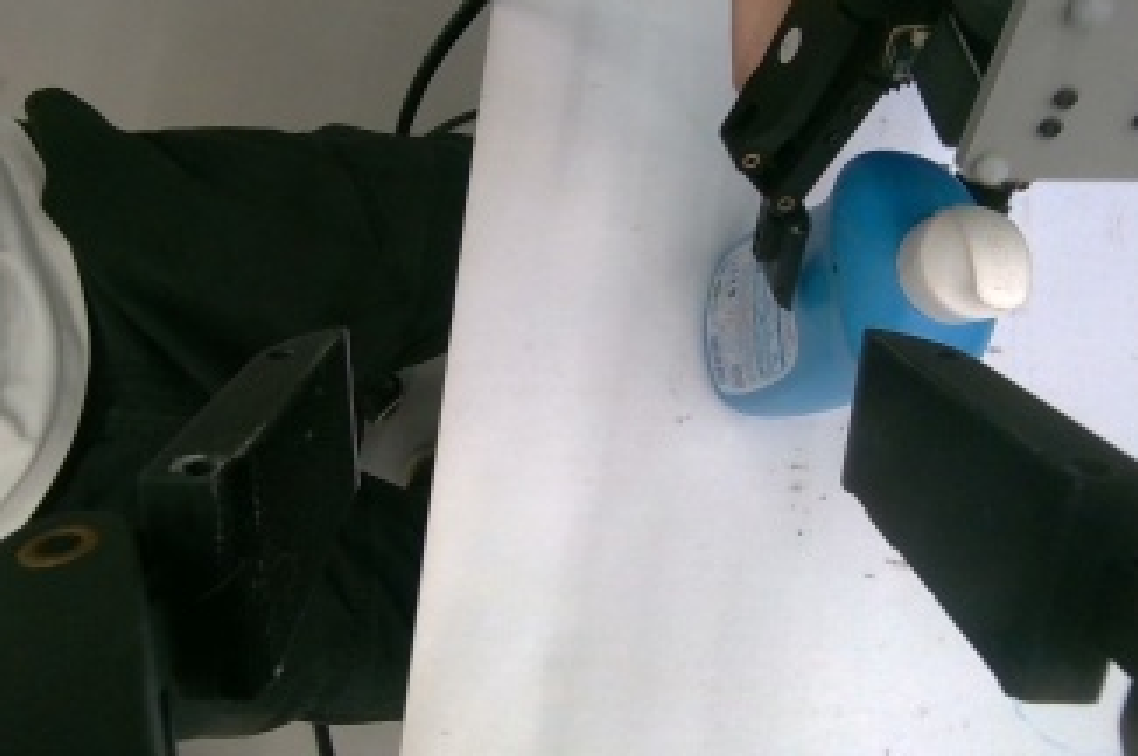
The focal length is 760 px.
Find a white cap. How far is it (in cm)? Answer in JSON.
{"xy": [961, 257], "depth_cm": 20.6}
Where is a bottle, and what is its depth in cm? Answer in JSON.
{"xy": [915, 267], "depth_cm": 21.5}
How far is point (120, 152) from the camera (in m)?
0.474
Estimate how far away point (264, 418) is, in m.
0.076
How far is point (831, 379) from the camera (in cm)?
27.2
